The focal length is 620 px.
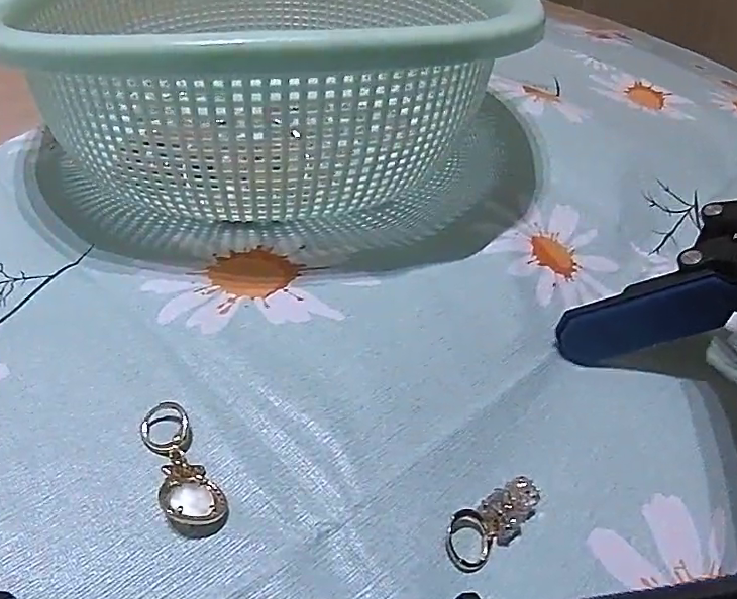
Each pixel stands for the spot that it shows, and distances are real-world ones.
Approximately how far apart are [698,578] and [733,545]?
1.6 cm

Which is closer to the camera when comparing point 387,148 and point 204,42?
point 204,42

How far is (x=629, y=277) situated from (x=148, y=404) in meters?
0.16

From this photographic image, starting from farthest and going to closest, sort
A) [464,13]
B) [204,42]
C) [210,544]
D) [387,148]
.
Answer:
[464,13]
[387,148]
[204,42]
[210,544]

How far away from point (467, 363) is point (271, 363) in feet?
0.17

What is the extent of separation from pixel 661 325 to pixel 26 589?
17.2 centimetres

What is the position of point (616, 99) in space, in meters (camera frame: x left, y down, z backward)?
(-0.153, -0.126, -0.345)

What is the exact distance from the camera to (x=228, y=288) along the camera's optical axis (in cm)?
17.4

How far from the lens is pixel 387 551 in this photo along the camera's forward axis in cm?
11.7

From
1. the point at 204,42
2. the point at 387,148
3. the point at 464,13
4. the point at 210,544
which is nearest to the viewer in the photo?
the point at 210,544

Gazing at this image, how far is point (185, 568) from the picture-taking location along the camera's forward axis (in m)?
0.11

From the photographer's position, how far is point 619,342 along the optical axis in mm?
169

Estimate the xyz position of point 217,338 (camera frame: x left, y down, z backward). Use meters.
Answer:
(0.039, 0.010, -0.157)

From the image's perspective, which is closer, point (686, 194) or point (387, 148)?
point (387, 148)

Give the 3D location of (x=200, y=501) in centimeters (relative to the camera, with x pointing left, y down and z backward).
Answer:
(3.4, 4.1, -11.8)

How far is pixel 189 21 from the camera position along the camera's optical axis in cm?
29.3

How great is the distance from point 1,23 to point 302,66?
118 mm

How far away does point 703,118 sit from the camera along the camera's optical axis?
347mm

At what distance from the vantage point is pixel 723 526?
0.422 ft

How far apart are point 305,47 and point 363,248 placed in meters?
0.07

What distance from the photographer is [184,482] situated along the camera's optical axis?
121 millimetres

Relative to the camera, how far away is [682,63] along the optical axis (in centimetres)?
57.4
